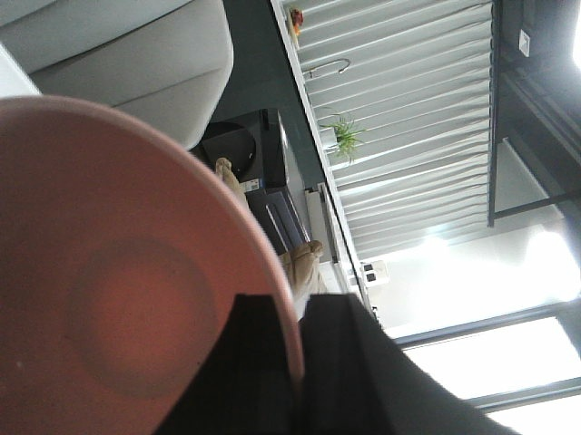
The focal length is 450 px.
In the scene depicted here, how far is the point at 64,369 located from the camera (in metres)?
0.162

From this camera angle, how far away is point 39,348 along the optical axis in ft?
0.528

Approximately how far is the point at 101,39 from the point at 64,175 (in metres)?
0.902

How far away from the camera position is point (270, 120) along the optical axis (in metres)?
2.103

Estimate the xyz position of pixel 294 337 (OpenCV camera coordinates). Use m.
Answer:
(0.001, 0.027, 0.093)

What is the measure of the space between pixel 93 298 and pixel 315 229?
2.096 m

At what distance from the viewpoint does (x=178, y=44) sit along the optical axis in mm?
962

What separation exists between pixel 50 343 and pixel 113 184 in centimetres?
6.6

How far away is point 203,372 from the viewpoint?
0.279 feet

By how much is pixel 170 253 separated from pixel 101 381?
0.176 feet

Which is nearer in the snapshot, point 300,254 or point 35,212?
point 35,212

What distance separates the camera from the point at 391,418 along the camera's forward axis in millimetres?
69

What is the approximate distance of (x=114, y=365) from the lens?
0.542 ft

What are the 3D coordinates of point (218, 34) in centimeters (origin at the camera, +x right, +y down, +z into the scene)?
(-15.4, -38.1, 99.5)

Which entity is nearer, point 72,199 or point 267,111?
point 72,199

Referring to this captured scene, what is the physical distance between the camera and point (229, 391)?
0.080 m

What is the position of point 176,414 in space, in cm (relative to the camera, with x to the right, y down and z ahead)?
(-1.8, 3.4, 7.3)

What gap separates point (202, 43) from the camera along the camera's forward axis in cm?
97.8

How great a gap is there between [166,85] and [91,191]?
895mm

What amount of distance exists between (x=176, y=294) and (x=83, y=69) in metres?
0.924

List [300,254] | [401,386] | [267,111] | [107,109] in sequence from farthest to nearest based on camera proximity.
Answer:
[267,111] → [300,254] → [107,109] → [401,386]

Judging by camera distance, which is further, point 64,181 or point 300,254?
point 300,254

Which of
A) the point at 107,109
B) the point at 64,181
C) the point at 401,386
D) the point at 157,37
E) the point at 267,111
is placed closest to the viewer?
the point at 401,386
